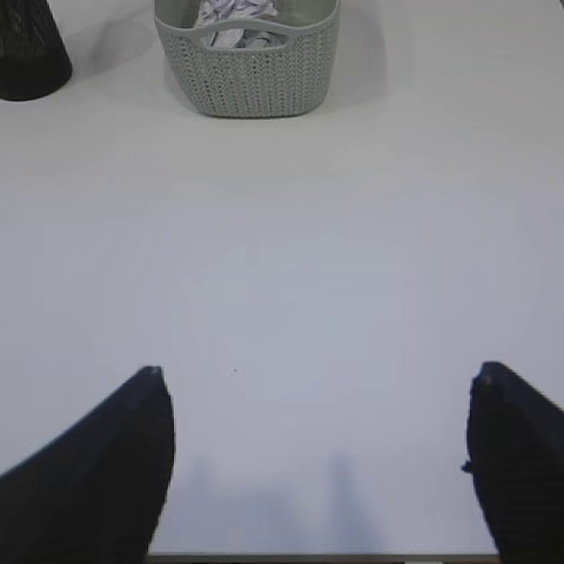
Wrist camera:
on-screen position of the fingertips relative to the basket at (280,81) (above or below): Below.
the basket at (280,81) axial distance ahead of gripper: 15.9 in.
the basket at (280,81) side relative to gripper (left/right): Left.
